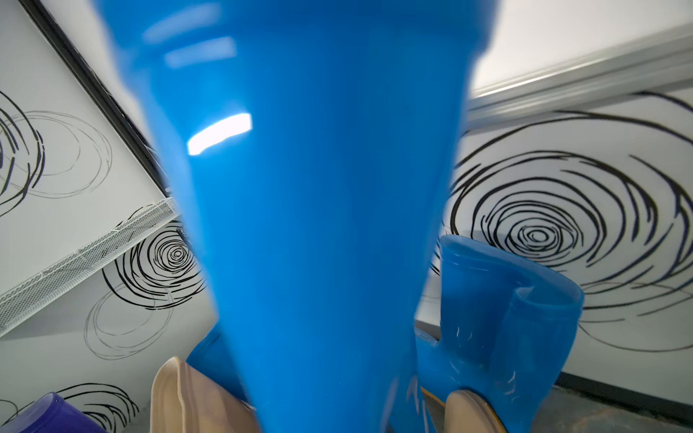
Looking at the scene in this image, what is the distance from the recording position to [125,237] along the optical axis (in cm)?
65.7

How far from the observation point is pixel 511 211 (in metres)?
0.309

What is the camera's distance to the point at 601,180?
24.6cm

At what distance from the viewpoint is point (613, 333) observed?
1.057 feet

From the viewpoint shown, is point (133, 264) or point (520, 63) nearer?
point (520, 63)

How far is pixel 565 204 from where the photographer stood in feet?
0.896

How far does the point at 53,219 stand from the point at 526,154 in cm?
95.4

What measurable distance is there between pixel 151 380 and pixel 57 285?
363 mm

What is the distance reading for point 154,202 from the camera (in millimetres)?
743

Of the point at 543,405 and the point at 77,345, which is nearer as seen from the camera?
the point at 543,405

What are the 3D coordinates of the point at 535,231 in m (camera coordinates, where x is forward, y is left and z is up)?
(0.306, -0.249, -0.019)

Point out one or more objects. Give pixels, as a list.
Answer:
- standing blue boot (505, 319)

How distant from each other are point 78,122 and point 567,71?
96.3 cm

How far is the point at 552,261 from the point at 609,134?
15.8 centimetres

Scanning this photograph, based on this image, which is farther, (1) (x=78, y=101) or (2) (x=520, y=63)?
(1) (x=78, y=101)

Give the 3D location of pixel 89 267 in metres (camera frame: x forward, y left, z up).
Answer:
(0.591, 0.611, -0.119)

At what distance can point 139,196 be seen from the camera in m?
0.714

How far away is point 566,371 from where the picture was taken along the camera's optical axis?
38.3cm
